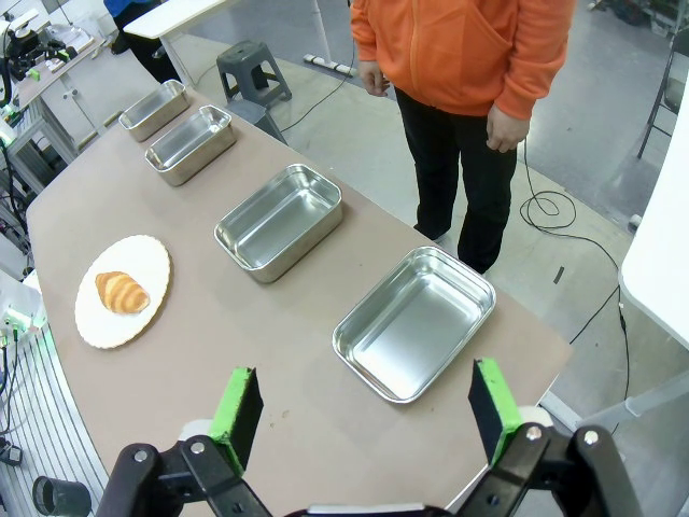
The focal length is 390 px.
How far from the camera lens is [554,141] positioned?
1.752m

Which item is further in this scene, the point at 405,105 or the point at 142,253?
the point at 405,105

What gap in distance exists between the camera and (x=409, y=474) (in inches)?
15.74

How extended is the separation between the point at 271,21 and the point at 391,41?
3132 mm

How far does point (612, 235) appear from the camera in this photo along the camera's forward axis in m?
1.427

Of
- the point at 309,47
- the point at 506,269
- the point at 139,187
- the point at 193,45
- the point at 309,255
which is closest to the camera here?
the point at 309,255

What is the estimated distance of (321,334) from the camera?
0.512m

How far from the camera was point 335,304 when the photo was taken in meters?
0.532

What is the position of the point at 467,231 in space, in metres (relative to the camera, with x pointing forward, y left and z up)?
(1.281, -0.419, 0.122)

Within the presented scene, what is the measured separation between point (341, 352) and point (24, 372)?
90.5cm

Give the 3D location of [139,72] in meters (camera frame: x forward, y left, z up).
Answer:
(3.007, 1.956, 1.843)

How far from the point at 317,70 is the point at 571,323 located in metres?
2.202

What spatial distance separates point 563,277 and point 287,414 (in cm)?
133.2

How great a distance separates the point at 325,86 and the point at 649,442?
2536 mm

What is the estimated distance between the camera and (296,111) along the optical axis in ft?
7.331

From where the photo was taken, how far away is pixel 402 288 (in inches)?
19.95

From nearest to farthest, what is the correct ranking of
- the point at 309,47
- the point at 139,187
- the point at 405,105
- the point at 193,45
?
the point at 139,187 < the point at 405,105 < the point at 309,47 < the point at 193,45

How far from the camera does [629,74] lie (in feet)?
6.340

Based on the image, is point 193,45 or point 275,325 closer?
point 275,325

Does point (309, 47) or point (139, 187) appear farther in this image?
point (309, 47)

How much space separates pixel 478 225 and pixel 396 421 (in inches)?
35.88

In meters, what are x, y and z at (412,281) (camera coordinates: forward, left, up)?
(0.515, -0.091, -0.020)

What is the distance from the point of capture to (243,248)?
24.14 inches
